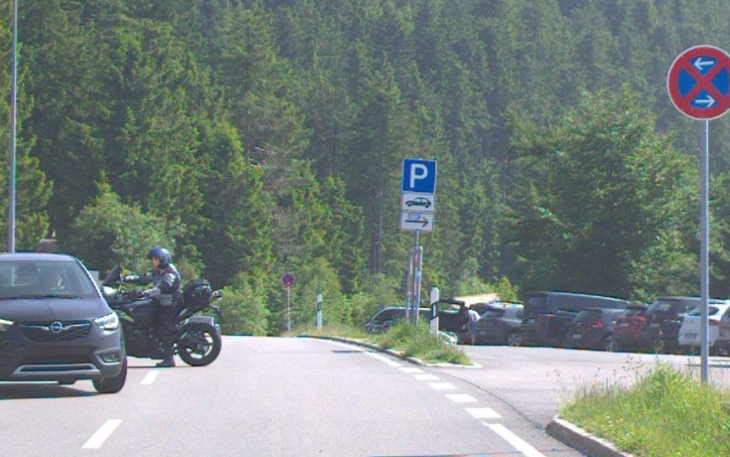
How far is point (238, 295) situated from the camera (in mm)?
40757

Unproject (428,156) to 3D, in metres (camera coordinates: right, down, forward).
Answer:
(1.11, -1.24, 50.32)

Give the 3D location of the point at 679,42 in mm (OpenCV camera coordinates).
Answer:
(2527, -1485, 23136)

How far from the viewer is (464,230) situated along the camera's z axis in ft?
166

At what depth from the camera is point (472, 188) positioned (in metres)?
50.6

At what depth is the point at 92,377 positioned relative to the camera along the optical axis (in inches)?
1256

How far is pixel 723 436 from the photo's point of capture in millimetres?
19181

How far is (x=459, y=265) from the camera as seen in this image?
4493cm

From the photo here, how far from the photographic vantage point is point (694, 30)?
22965mm

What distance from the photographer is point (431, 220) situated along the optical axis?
50634 mm

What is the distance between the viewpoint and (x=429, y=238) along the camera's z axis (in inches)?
1989

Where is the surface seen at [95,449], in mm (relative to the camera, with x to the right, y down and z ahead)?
(-2138, 1734, 22865)
